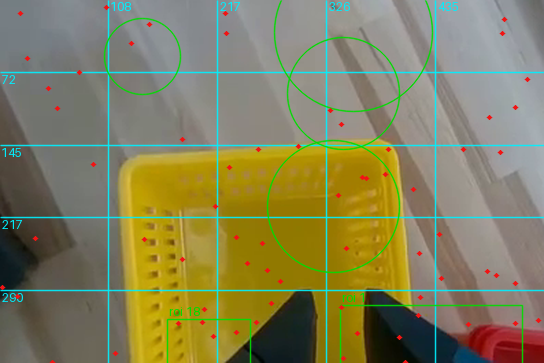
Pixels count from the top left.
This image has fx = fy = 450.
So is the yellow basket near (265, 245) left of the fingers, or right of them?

left

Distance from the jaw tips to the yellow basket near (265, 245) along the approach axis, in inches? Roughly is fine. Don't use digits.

five inches

